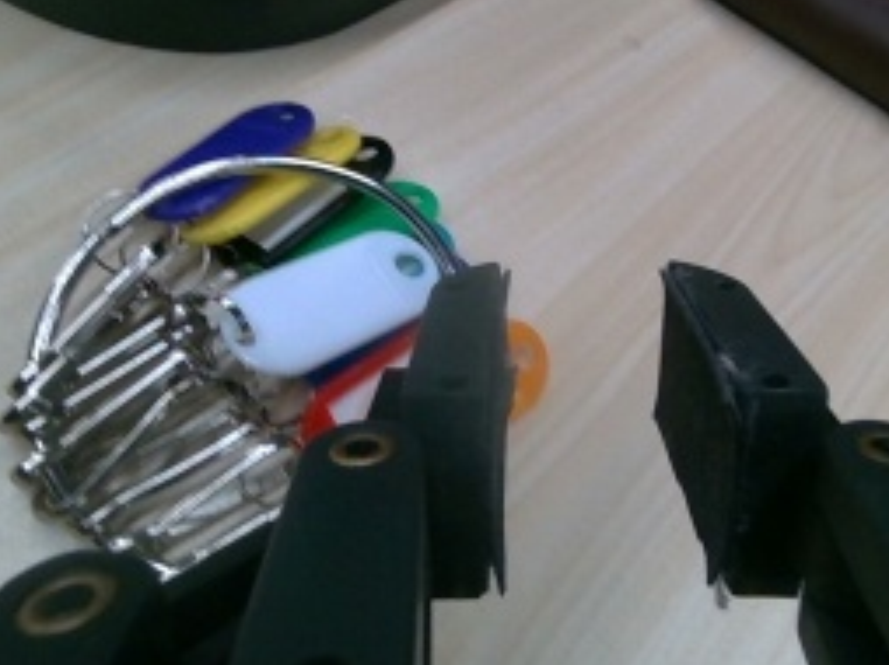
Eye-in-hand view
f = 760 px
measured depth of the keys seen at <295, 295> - 14.9 centimeters
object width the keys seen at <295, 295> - 6.0 centimeters
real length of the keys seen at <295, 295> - 9.9 centimeters
